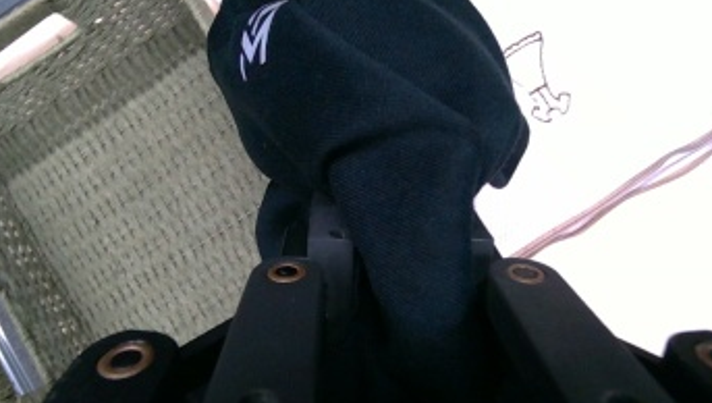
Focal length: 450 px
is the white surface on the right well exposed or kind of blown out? pretty blown out
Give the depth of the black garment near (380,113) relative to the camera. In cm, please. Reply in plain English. The distance between the camera and the black garment near (380,113) comes out to 8.3 cm.
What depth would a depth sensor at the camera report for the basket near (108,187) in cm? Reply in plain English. The distance between the camera and the basket near (108,187) comes out to 40.8 cm.
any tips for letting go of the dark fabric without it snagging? open the jaws fully, then back away slowly
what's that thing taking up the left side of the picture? it's a greyish-green woven basket.
